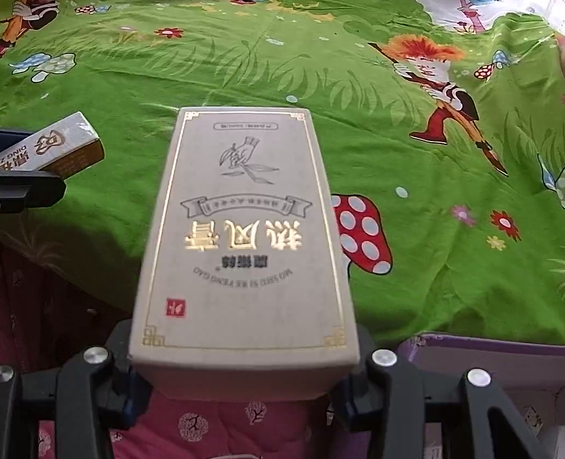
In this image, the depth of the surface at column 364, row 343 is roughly 8.8 cm.
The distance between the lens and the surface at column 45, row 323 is 24.5 cm.
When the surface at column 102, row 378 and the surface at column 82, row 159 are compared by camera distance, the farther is the surface at column 82, row 159.
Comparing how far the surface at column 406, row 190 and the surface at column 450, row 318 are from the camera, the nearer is the surface at column 450, row 318.
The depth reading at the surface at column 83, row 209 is 17.9 cm.
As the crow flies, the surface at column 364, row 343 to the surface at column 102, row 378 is 7.0 cm.
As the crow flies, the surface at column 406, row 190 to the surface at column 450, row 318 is 10.1 cm.
